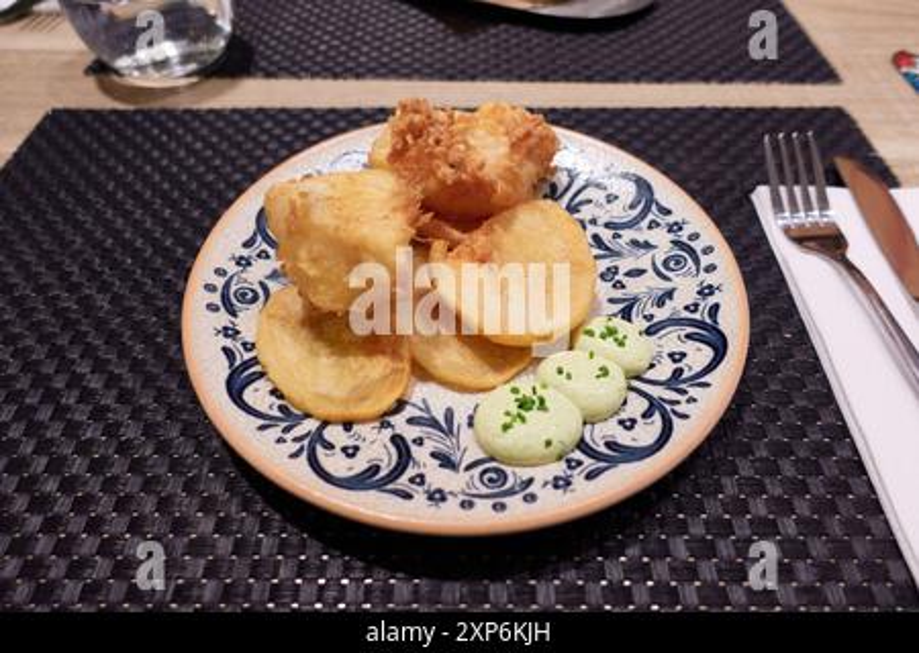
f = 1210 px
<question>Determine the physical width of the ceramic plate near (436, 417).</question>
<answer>Looks like 8.5 in.</answer>
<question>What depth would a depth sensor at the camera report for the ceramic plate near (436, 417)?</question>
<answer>18.8 in or so.</answer>
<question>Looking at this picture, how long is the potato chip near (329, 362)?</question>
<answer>I make the potato chip near (329, 362) about 2.5 in.</answer>
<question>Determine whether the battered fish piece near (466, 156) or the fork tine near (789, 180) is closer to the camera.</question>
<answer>Looks like the battered fish piece.</answer>
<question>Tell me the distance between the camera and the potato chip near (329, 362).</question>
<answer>Depth: 19.3 in.</answer>
